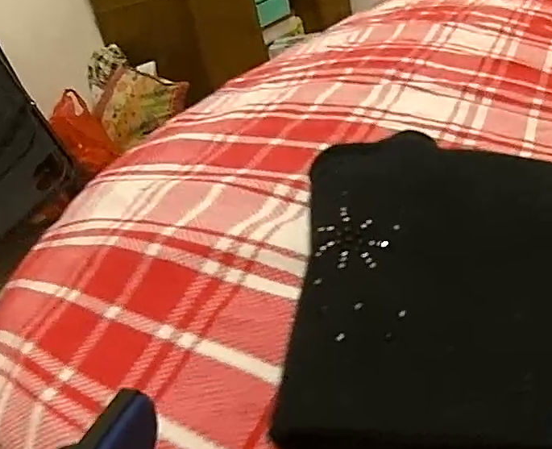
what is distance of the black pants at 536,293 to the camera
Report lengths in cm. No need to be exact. 16 centimetres
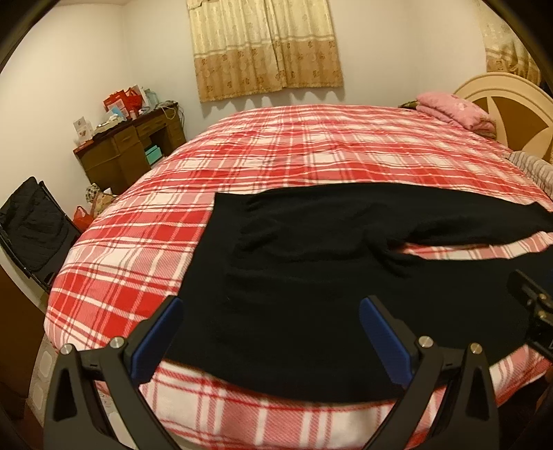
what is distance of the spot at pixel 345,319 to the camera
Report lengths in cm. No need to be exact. 17 centimetres
